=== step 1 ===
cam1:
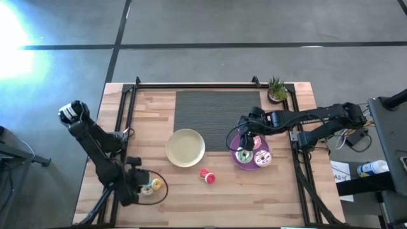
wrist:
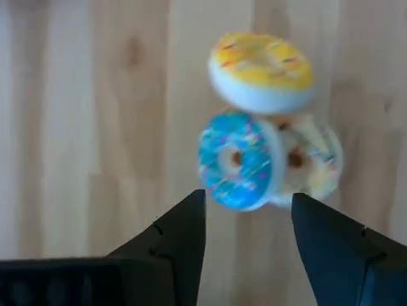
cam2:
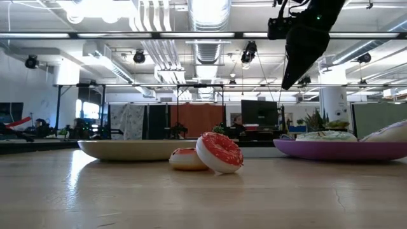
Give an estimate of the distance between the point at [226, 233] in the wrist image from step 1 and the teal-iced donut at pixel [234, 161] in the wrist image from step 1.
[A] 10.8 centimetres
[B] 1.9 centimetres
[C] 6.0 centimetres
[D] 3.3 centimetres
[C] 6.0 centimetres

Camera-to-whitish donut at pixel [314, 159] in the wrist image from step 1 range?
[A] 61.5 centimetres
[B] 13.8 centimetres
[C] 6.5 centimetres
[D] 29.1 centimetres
[B] 13.8 centimetres

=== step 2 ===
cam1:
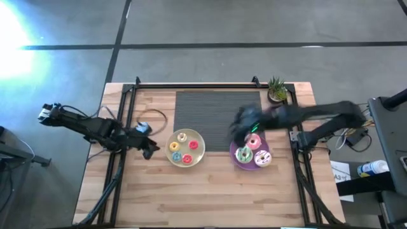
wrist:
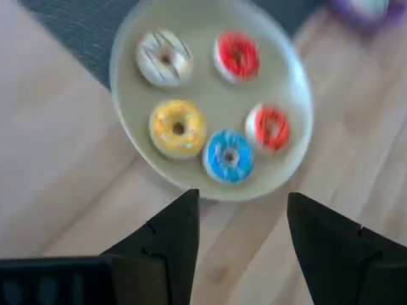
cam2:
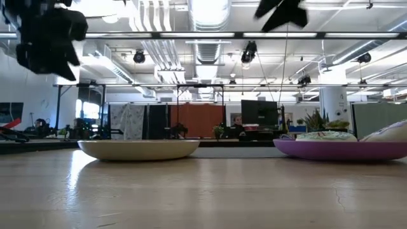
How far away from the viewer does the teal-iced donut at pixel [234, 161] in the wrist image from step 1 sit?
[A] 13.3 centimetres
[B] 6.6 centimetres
[A] 13.3 centimetres

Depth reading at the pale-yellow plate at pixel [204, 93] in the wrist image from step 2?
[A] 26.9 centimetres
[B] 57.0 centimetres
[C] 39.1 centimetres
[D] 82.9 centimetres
[A] 26.9 centimetres

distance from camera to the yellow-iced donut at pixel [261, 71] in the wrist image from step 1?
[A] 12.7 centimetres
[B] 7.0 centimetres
[A] 12.7 centimetres

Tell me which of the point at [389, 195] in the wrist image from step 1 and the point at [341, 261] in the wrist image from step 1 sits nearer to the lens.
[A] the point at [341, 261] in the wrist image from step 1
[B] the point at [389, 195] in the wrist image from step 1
[A] the point at [341, 261] in the wrist image from step 1

